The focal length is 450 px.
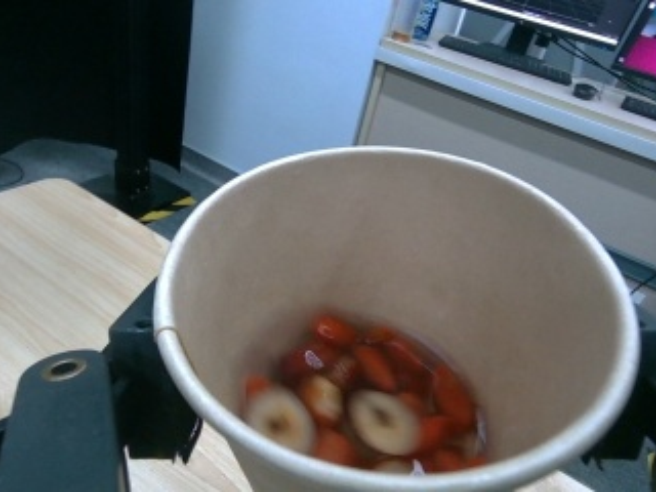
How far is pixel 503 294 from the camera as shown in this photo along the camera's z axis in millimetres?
102

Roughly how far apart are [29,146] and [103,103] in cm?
41.7

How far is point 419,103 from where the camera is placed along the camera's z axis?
1.356 metres

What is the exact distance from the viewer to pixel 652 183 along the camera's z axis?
111.8 centimetres

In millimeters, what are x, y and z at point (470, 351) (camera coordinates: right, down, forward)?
(38, 28, 118)

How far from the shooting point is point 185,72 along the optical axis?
1417 mm

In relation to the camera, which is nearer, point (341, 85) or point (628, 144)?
point (628, 144)

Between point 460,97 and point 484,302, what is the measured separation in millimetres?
1301

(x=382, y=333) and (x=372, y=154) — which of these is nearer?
(x=372, y=154)

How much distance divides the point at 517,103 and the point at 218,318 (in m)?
1.286

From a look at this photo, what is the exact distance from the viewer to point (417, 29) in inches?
54.92

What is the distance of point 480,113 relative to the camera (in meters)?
1.271

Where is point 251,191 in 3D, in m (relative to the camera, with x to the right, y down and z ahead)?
(-0.016, -0.012, 0.095)

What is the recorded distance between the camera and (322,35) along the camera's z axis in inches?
55.43

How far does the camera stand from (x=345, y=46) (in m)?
1.389

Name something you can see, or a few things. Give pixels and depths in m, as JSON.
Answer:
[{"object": "tan paper cup", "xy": [398, 318], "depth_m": 0.138}]

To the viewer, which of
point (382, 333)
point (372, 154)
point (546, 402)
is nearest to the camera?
point (546, 402)
